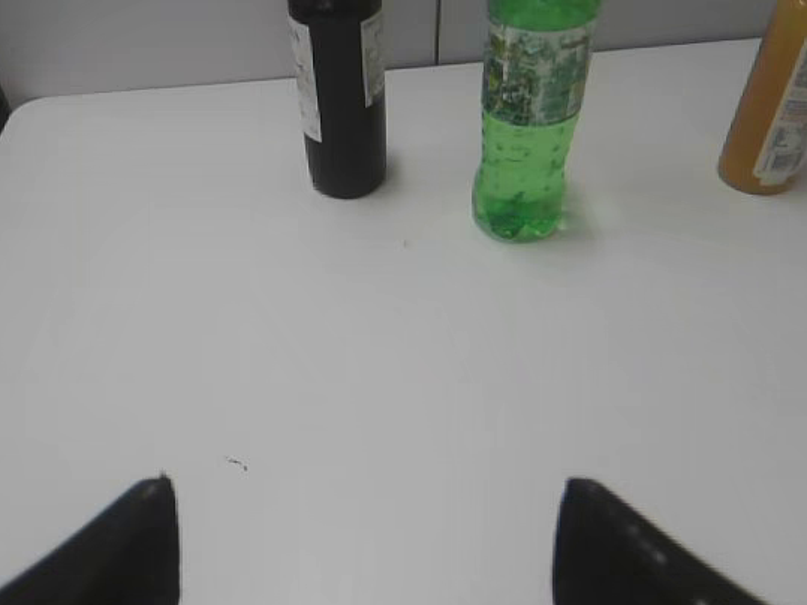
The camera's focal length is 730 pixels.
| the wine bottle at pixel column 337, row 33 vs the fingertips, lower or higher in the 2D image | higher |
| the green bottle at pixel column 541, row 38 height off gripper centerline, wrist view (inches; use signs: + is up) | 3.3 |
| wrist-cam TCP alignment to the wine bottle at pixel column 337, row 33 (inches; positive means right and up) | (-0.5, 3.5) |
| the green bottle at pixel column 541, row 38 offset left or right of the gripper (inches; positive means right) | 3.7 |
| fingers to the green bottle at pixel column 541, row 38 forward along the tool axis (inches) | 12.1 |
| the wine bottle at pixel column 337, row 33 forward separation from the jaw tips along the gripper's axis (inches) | 14.5 |
